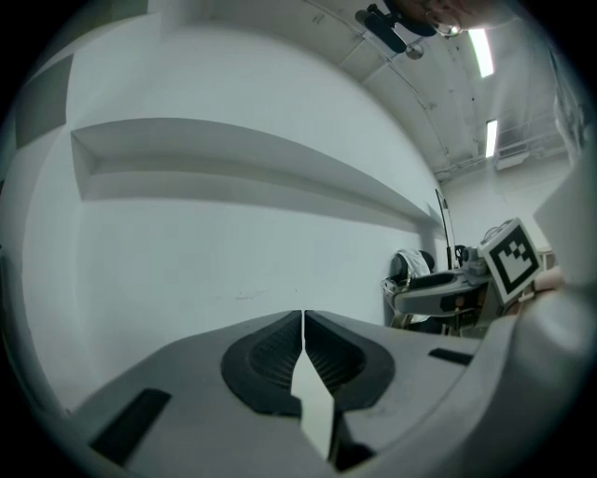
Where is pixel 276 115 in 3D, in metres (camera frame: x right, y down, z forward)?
(-0.072, -0.380, 0.347)

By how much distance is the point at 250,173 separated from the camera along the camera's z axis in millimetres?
453

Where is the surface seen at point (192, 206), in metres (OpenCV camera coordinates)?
(-0.314, -0.094, 0.348)

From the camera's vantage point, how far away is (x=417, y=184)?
1.070m

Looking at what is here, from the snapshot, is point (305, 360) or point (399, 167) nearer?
point (305, 360)

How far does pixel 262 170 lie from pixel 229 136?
0.176m

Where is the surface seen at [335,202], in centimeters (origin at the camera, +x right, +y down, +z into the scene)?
(16.6, -17.4, 64.0)

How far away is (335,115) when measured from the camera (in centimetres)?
52.0

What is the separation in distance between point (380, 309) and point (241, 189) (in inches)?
36.71

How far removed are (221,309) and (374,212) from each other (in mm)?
913

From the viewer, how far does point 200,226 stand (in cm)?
35.4

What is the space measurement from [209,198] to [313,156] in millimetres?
361

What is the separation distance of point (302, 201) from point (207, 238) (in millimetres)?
364

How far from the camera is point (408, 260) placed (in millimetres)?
758

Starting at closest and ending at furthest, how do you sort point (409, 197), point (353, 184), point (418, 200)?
point (353, 184) → point (409, 197) → point (418, 200)

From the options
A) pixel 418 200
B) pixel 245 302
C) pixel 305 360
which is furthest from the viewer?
pixel 418 200

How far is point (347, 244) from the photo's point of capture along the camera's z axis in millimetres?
640

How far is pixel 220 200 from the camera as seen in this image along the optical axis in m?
0.393

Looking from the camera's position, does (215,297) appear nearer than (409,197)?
Yes

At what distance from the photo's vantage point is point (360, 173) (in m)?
0.529

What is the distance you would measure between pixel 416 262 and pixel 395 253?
174 mm

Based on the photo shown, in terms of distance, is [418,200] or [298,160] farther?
[418,200]

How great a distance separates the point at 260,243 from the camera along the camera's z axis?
43.9 cm
